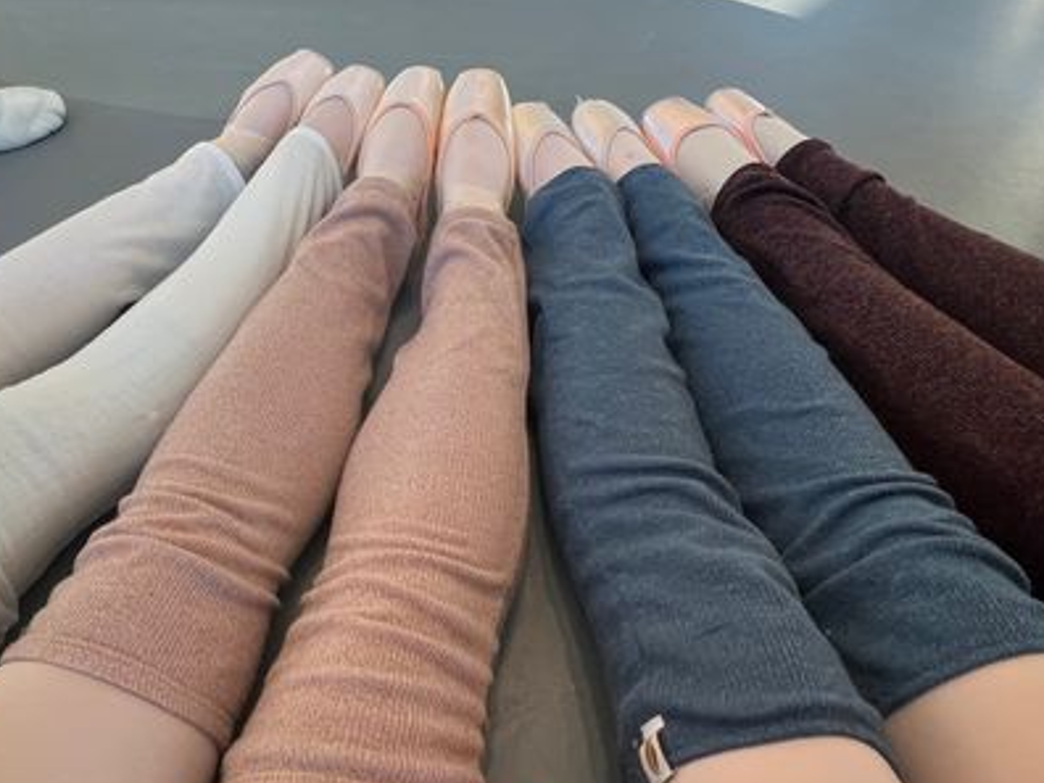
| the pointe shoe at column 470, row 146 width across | 7.8 centimetres |
